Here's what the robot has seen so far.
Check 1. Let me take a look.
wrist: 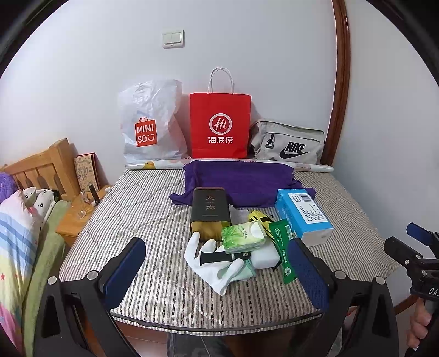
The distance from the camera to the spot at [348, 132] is 615 mm.
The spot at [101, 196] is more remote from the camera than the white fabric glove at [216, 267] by 471 mm.
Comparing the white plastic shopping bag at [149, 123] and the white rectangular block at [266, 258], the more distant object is the white plastic shopping bag.
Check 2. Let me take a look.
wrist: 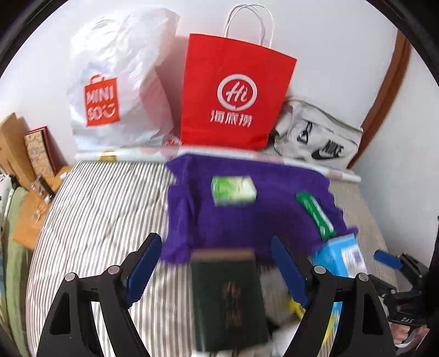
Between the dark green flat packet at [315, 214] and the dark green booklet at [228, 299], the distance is 277 mm.
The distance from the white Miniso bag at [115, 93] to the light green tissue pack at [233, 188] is 278 mm.
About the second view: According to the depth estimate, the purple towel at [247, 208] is 306 mm from the camera.
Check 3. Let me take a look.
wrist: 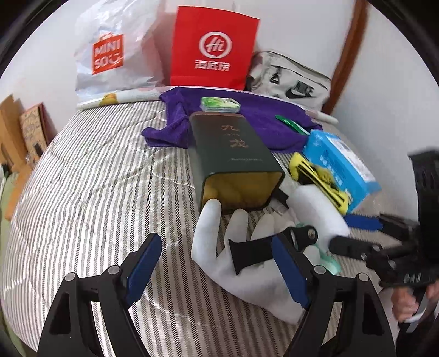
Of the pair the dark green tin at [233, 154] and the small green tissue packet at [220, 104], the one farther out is the small green tissue packet.
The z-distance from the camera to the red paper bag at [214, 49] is 336 mm.
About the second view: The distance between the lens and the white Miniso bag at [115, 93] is 224 mm.
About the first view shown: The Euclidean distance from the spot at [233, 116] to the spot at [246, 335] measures 645 mm.
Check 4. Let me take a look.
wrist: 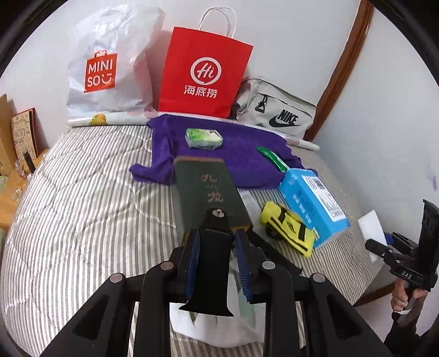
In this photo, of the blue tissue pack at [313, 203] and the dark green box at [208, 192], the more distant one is the blue tissue pack.
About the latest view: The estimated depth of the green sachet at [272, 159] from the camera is 412 mm.
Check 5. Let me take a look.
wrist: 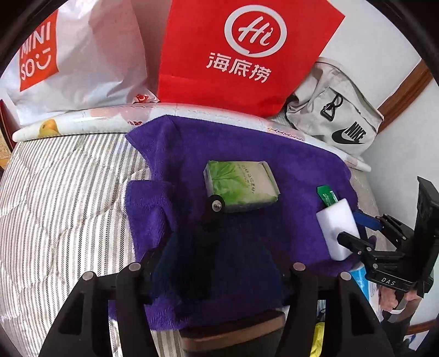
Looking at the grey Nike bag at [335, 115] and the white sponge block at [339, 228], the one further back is the grey Nike bag.
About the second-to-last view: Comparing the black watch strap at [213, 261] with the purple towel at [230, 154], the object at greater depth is the purple towel.
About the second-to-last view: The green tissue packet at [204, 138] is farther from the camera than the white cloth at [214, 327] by 202 mm.
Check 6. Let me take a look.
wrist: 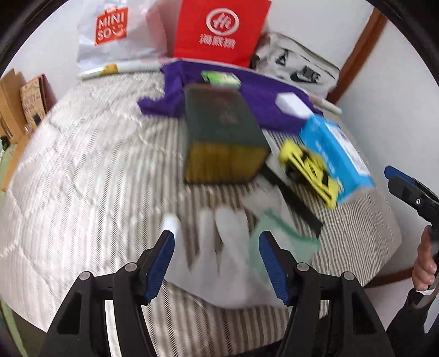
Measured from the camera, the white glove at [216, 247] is 151 mm away.
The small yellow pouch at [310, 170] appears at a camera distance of 198 mm.
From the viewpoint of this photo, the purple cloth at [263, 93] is 353 mm away.
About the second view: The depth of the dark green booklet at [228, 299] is 150 mm.
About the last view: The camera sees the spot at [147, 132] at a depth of 207 mm.
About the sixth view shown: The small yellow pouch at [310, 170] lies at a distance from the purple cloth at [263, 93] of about 261 mm.
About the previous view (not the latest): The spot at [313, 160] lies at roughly 259 mm from the camera.
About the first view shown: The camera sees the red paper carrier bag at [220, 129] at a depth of 610 mm.
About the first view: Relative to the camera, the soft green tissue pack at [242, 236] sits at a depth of 288 mm.
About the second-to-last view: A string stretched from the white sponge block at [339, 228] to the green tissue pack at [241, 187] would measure 156 mm.
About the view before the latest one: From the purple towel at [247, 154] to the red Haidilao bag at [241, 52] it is 148 mm.
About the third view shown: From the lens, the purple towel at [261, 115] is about 372 mm away.
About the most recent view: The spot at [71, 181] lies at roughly 145 mm from the camera.
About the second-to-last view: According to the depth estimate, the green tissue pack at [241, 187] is 169 mm from the camera.
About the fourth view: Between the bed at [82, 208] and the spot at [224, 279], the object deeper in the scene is the bed at [82, 208].
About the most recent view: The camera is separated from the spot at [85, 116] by 202 mm.
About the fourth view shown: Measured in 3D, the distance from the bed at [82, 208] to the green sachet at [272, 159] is 418 mm.
